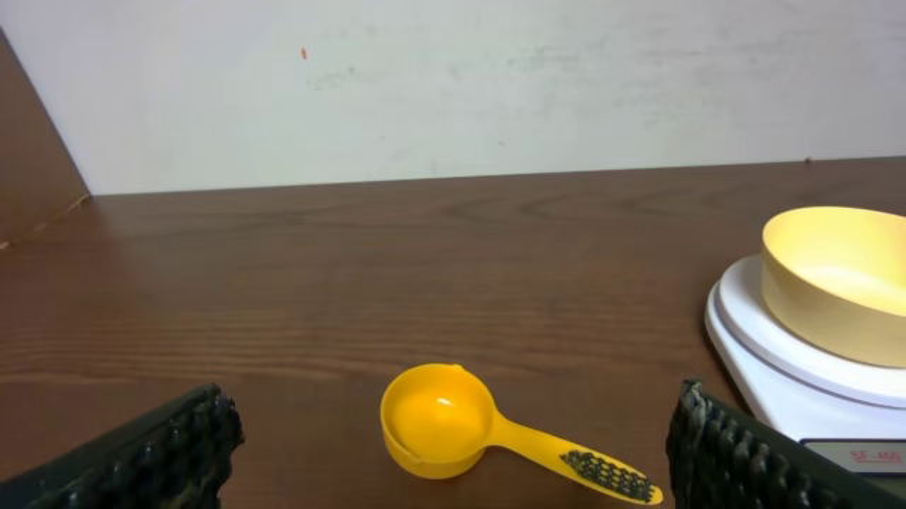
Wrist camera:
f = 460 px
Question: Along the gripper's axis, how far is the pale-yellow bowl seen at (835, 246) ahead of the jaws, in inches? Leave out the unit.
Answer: 8.1

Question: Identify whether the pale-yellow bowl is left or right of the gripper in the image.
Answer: right

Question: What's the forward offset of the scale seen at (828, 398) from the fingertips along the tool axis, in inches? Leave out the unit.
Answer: 4.8

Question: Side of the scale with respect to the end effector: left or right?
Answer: right

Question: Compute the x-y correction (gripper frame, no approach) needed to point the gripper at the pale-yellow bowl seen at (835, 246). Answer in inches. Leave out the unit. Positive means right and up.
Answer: (10.0, -2.3)

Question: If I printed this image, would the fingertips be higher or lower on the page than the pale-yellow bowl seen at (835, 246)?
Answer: lower

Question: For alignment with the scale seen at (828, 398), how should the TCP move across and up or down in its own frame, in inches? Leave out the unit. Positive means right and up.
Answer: (8.2, -4.4)

